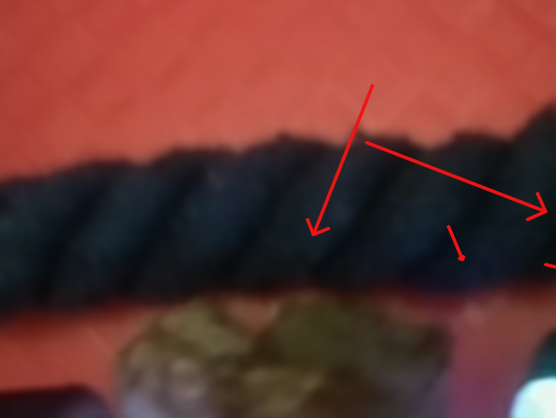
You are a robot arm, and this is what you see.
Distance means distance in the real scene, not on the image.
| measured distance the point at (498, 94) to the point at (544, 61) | 0.8 centimetres |
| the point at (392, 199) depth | 7.5 centimetres |
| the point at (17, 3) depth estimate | 9.3 centimetres |
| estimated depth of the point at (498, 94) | 8.3 centimetres |
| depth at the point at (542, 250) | 7.4 centimetres |
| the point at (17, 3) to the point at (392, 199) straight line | 5.9 centimetres |
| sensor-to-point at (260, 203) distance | 7.8 centimetres |
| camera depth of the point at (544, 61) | 8.3 centimetres |
